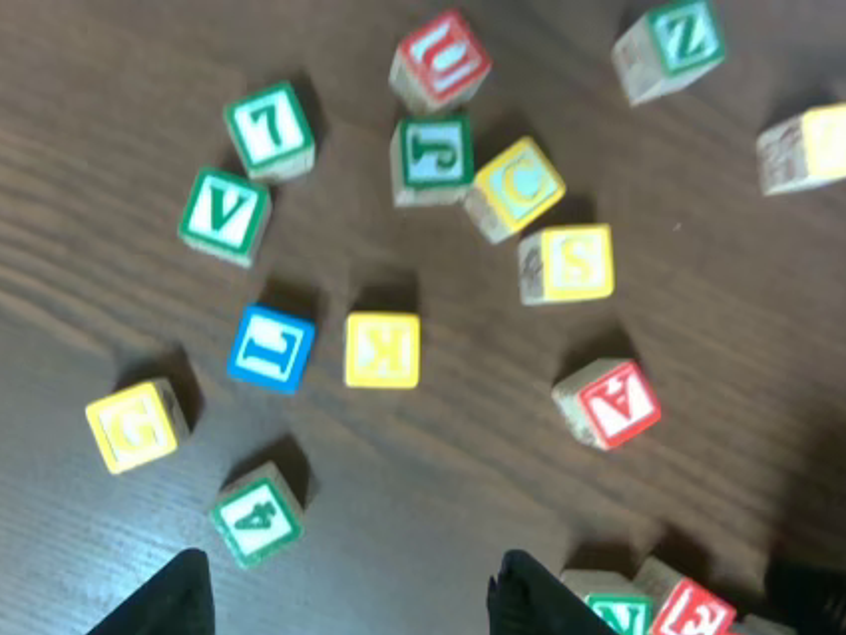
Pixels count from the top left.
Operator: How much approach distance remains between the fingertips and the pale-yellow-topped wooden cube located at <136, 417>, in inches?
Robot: 6.1 in
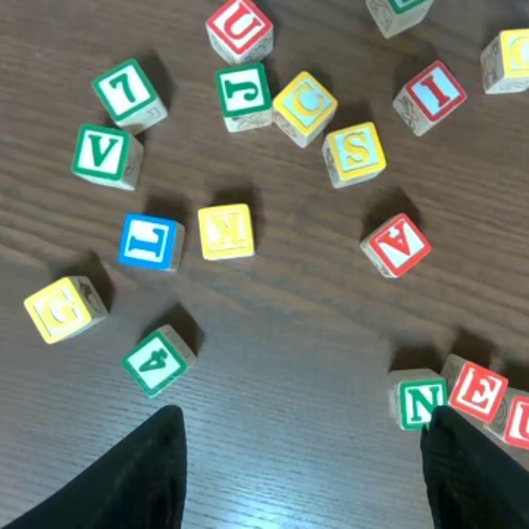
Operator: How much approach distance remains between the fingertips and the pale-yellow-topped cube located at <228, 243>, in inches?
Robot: 7.4 in
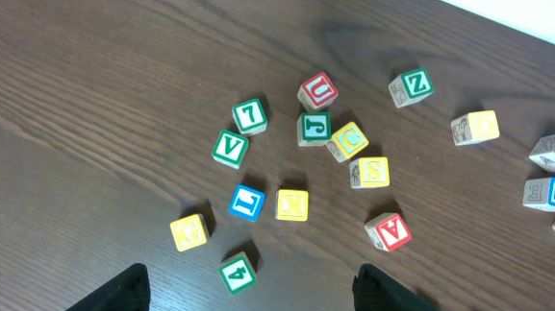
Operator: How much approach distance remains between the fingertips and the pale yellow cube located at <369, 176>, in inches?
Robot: 8.5 in
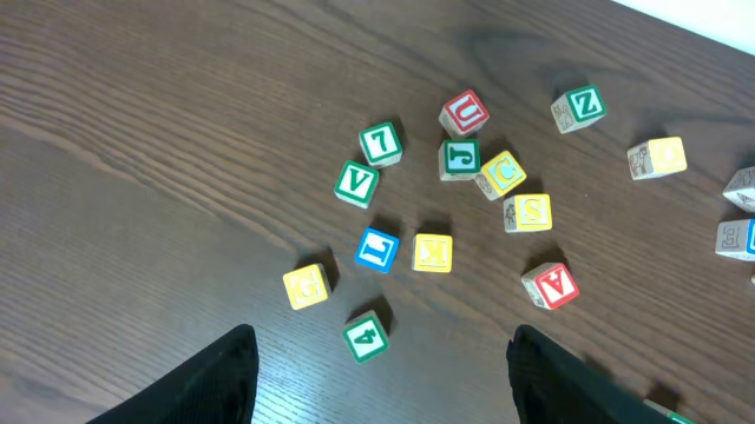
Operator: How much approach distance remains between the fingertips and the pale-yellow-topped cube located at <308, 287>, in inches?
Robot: 7.1 in
